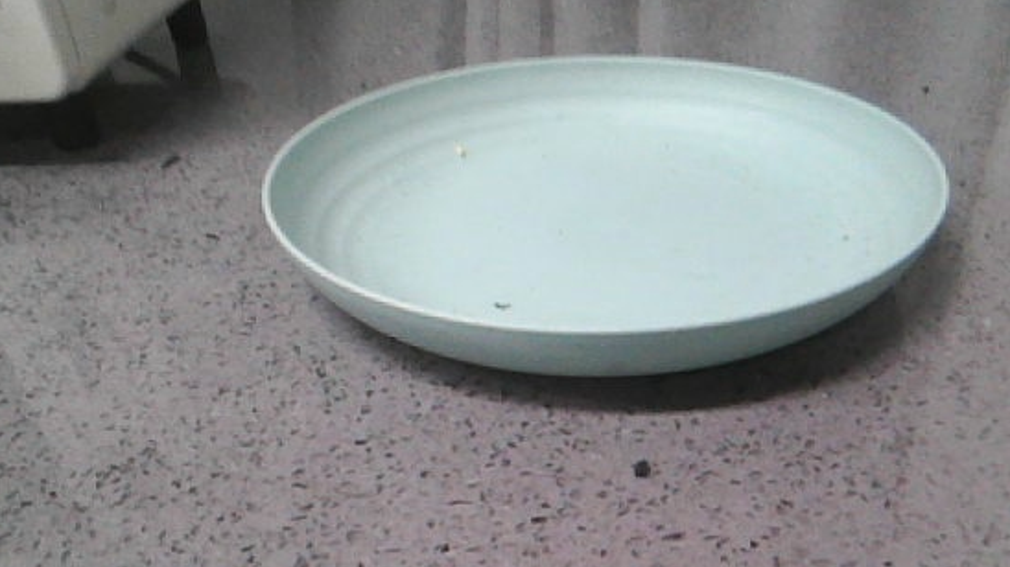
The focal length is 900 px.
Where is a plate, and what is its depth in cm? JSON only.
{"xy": [557, 214], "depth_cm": 29.9}
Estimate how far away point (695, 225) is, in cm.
29.1
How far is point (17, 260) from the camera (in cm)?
28.7
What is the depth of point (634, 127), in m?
0.349
